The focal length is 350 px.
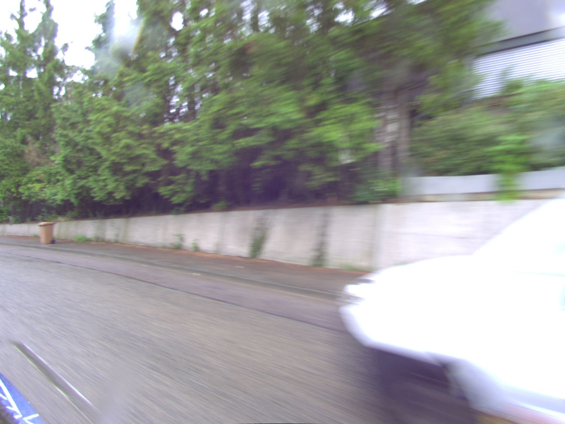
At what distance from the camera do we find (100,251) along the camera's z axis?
40.4ft

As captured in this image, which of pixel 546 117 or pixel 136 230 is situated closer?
pixel 546 117

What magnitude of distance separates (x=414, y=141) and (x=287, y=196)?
143 inches

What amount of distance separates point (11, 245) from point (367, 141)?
663 inches

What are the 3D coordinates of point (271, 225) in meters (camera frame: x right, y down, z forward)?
(-0.29, 0.36, 9.56)

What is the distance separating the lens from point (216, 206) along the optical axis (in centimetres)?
1125

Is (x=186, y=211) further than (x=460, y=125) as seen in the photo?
Yes

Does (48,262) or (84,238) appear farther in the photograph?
(84,238)

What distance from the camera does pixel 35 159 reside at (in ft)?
54.5

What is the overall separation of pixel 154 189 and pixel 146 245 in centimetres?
212

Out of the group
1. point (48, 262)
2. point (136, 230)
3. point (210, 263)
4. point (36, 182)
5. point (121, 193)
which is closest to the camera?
point (210, 263)

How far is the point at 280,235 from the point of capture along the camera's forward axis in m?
9.33

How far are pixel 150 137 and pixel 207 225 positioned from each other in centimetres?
331

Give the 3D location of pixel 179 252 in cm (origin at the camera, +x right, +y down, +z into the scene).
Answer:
(-340, 129, 1169)

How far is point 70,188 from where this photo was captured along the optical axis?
1383cm

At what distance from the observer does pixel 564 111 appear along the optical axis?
5743 millimetres

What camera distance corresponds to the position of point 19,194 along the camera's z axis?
1866 cm

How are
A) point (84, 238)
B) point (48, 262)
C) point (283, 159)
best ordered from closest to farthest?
point (283, 159), point (48, 262), point (84, 238)

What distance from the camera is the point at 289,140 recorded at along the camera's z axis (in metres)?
7.37

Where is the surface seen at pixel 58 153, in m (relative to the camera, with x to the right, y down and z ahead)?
(-11.02, -2.79, 17.29)

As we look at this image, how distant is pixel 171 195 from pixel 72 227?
8.63 metres

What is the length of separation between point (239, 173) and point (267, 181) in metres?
1.15

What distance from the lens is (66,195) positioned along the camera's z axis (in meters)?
14.4
